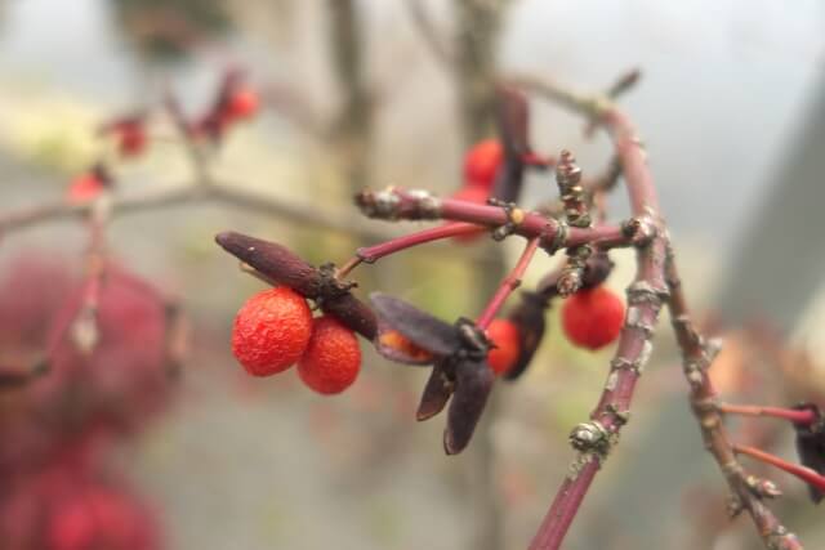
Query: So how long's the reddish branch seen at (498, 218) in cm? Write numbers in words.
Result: two centimetres
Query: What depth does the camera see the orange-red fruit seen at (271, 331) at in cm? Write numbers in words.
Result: ten centimetres
